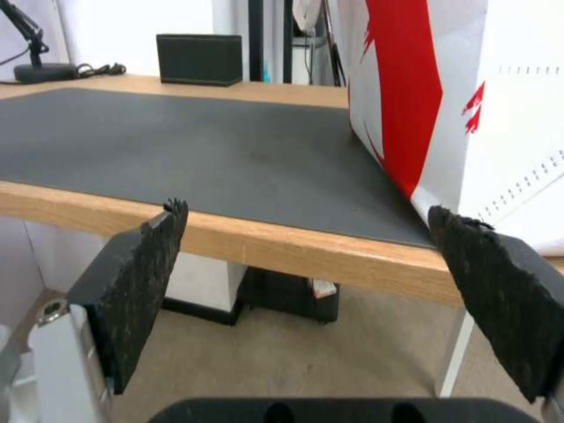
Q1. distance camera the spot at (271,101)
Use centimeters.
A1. Approx. 61.8cm.

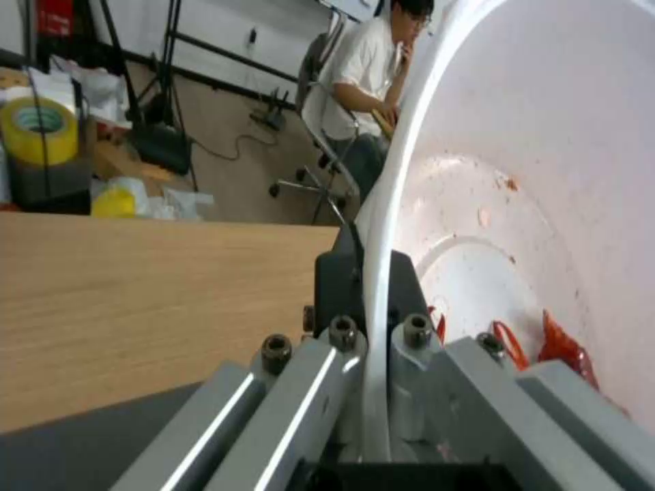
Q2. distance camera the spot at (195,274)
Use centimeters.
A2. Approx. 57.9cm.

